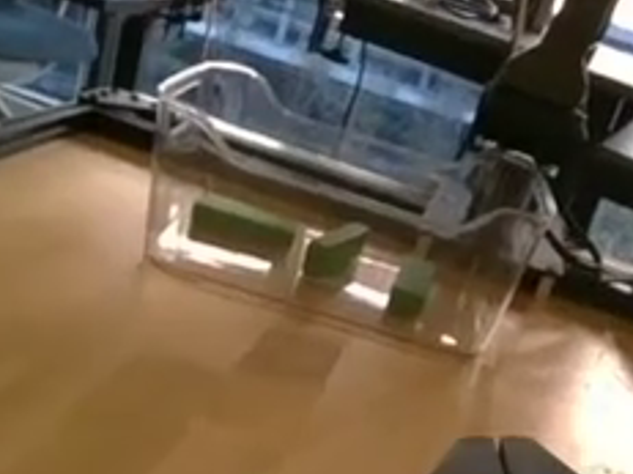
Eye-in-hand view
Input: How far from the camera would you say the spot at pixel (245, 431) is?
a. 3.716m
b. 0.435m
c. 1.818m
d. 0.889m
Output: b
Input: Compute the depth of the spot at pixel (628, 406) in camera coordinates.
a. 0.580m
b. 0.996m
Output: a
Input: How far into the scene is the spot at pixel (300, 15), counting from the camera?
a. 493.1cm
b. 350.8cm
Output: b
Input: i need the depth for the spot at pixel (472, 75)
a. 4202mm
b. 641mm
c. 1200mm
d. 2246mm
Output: c
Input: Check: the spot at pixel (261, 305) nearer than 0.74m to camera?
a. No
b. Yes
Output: b
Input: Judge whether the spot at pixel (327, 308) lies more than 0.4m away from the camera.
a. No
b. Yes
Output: b
